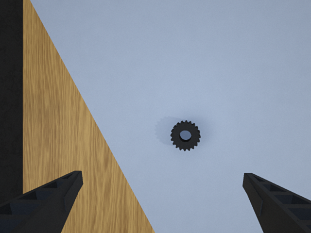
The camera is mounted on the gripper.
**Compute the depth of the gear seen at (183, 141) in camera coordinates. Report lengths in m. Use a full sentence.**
Along the camera's viewing axis, the gear seen at (183, 141) is 0.237 metres out.

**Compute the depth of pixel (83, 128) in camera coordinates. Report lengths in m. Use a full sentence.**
Along the camera's viewing axis, pixel (83, 128) is 0.273 metres out.

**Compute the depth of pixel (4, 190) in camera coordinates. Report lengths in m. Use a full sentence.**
Along the camera's viewing axis, pixel (4, 190) is 0.632 metres out.

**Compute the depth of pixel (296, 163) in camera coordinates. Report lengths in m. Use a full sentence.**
Along the camera's viewing axis, pixel (296, 163) is 0.235 metres out.

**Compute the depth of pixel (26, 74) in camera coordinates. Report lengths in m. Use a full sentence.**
Along the camera's viewing axis, pixel (26, 74) is 0.282 metres out.

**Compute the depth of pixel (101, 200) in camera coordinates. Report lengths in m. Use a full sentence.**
Along the camera's viewing axis, pixel (101, 200) is 0.275 metres out.

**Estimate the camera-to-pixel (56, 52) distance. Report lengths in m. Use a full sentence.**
From the viewpoint of this photo, pixel (56, 52) is 0.273 metres away.

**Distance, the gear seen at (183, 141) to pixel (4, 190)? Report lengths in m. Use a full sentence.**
The estimated distance from pixel (4, 190) to the gear seen at (183, 141) is 0.634 metres.

